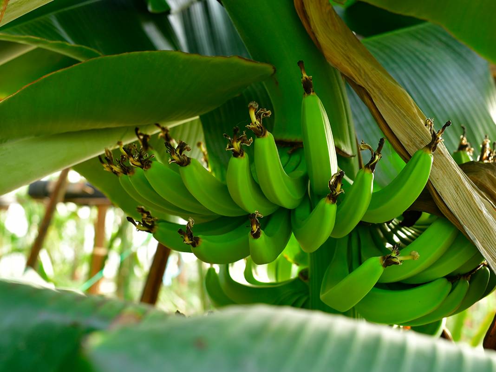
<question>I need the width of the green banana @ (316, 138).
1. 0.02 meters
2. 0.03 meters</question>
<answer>2</answer>
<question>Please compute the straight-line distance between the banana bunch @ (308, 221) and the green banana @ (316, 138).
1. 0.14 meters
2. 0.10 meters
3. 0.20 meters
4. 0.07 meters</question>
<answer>2</answer>
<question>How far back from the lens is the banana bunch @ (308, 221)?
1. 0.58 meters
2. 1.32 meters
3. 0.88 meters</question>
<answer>3</answer>
